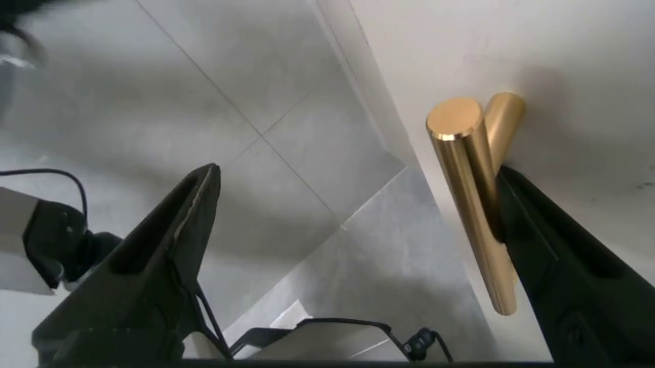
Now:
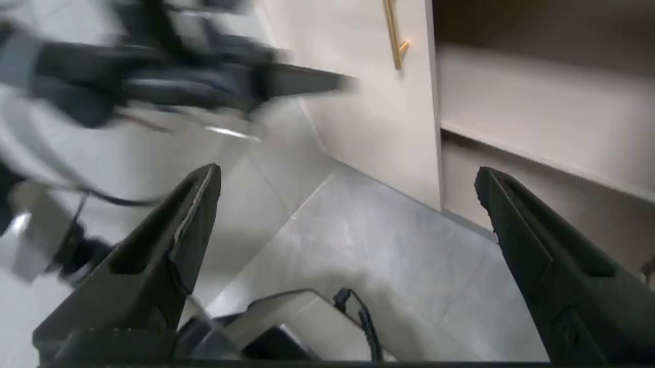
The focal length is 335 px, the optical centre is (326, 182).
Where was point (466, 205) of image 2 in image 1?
out of view
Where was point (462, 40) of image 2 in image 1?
out of view
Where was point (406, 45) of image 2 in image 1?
out of view
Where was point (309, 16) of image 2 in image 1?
out of view
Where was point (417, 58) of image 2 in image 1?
out of view
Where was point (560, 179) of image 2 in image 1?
out of view
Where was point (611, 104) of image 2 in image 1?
out of view
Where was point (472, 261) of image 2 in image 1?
out of view
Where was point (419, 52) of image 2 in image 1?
out of view
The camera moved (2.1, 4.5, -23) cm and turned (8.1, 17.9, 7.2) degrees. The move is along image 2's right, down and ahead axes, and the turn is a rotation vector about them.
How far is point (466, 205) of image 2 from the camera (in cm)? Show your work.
In image 1: out of view, so can't triangulate
Estimated depth ≈ 85.0 cm
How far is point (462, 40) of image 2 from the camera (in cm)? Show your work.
In image 1: out of view, so can't triangulate
Estimated depth ≈ 72.5 cm
